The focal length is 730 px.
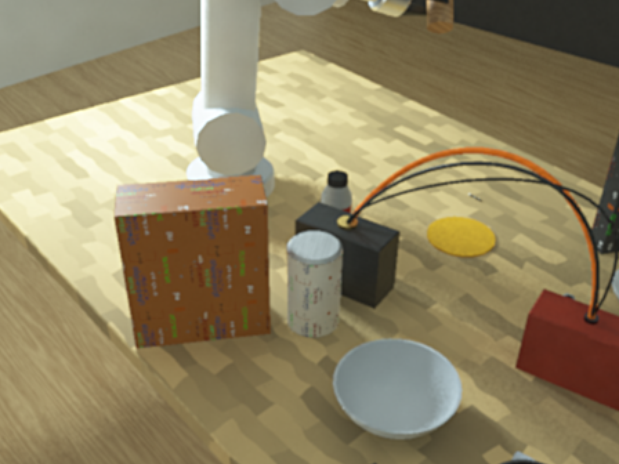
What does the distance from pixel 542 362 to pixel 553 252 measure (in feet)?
0.903

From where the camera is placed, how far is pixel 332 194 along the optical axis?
1.027 m

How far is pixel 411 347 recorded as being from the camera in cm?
84.0

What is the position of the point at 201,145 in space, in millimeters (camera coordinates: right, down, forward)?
(-160, -128, 1089)

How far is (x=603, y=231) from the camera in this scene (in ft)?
3.432

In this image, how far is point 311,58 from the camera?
1.680m

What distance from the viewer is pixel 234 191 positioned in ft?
2.711

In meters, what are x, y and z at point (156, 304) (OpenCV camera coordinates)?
(-0.177, 0.084, 0.856)

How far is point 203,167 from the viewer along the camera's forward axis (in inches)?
46.63

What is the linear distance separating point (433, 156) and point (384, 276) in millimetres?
174

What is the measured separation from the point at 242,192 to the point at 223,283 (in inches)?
4.42

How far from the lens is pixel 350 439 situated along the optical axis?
0.777 meters

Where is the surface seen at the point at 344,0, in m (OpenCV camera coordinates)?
(0.049, -0.319, 1.003)

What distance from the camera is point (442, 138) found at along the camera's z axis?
4.465ft

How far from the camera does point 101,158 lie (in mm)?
1276
